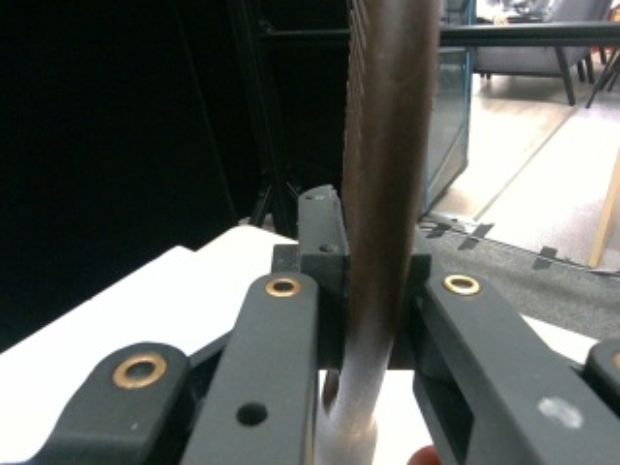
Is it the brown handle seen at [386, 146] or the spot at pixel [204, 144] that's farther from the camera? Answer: The spot at pixel [204, 144].
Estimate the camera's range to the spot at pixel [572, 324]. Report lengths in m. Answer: Around 1.24 m.
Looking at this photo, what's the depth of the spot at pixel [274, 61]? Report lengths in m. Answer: Around 1.35 m.
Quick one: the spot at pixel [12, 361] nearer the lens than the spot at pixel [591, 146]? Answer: Yes.
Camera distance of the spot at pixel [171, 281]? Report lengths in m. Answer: Around 0.49 m.
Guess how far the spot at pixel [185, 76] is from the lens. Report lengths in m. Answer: Around 1.23 m.
